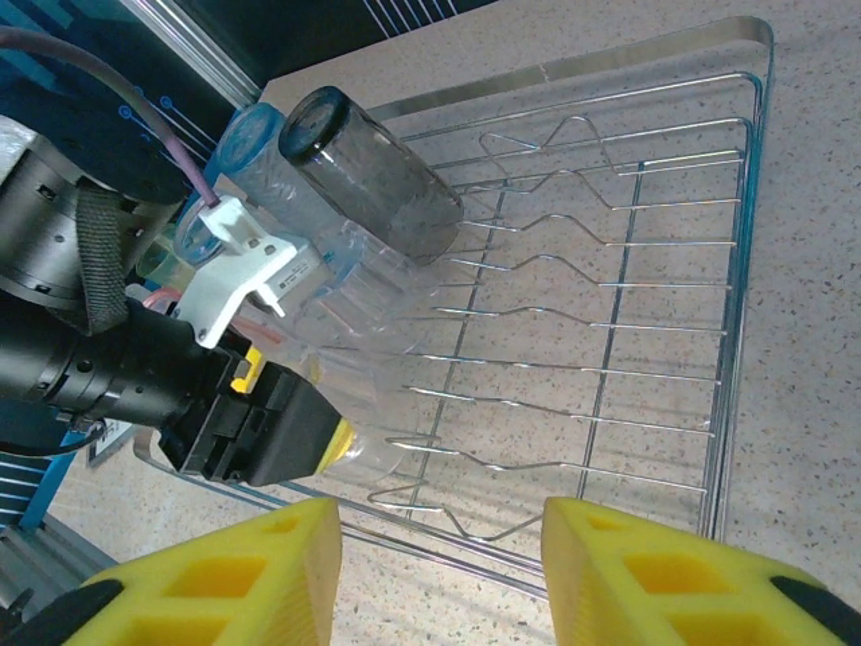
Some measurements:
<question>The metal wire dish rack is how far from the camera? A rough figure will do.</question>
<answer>359 millimeters</answer>
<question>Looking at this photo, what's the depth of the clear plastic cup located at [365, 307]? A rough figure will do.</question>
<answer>371 millimeters</answer>
